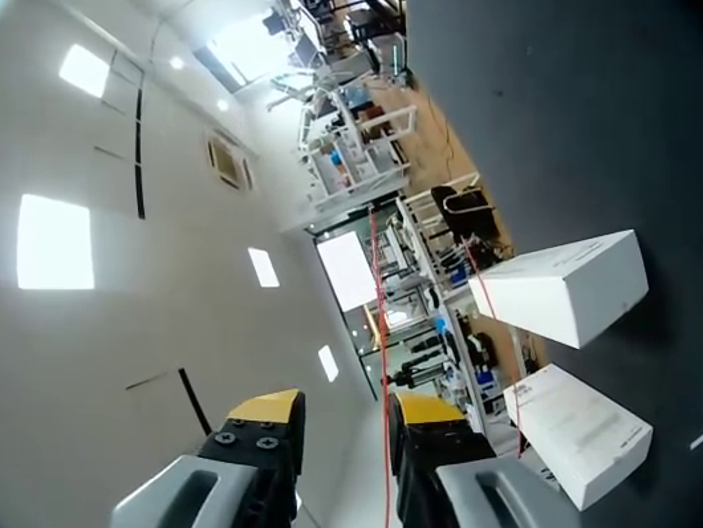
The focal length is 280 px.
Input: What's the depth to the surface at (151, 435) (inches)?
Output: About 45.2 inches.
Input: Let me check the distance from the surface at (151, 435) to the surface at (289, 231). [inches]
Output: Approximately 169.2 inches.
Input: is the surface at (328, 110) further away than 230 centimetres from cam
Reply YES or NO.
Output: YES.
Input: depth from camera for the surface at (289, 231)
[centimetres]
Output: Maybe 511.2 centimetres.
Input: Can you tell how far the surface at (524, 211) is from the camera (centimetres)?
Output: Around 35.7 centimetres.
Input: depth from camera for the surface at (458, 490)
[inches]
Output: Somewhere near 2.0 inches.
